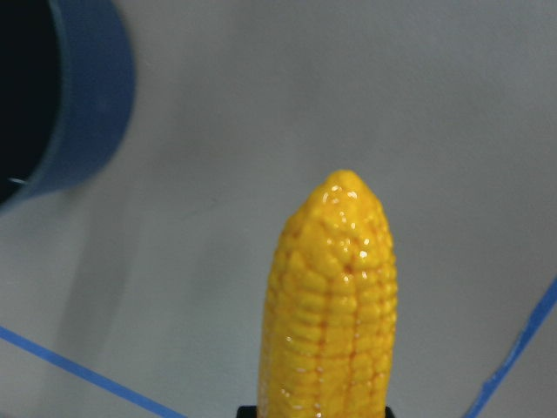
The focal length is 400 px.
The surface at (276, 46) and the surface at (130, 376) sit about 27.2 centimetres from each other.
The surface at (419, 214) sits 26.5 centimetres from the camera.
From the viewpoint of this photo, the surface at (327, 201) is 13.3 centimetres away.
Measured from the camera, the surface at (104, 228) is 29.4 centimetres away.
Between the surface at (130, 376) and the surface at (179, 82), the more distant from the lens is the surface at (130, 376).
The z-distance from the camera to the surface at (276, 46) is 25.4 centimetres.
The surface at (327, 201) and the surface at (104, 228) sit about 21.7 centimetres from each other.
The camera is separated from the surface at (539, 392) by 28.1 centimetres.
